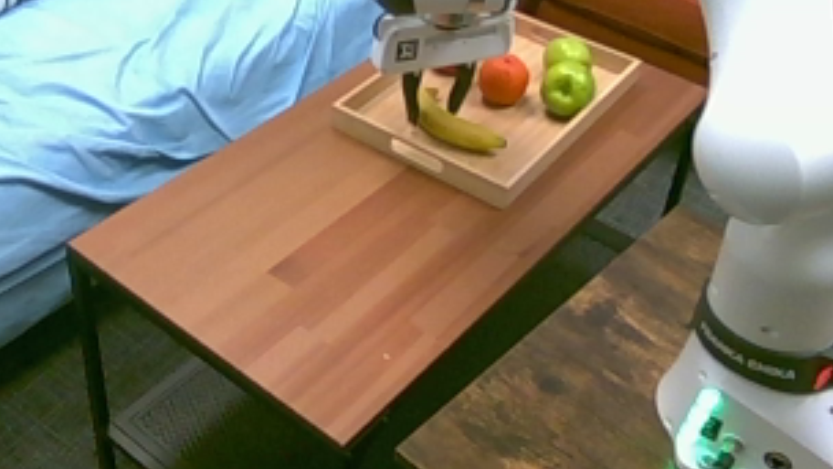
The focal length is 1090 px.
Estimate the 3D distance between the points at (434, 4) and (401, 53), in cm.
16.8
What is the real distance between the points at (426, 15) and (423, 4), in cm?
2.2
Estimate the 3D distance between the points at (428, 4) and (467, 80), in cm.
26.2
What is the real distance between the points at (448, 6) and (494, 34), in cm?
21.0
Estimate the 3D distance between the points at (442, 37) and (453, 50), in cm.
2.9
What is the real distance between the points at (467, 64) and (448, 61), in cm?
3.8
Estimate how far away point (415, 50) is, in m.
1.443
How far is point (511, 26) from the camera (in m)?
1.467
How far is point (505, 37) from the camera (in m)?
1.481
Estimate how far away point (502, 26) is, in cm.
146.8
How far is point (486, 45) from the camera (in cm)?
147.8
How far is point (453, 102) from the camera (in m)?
1.536
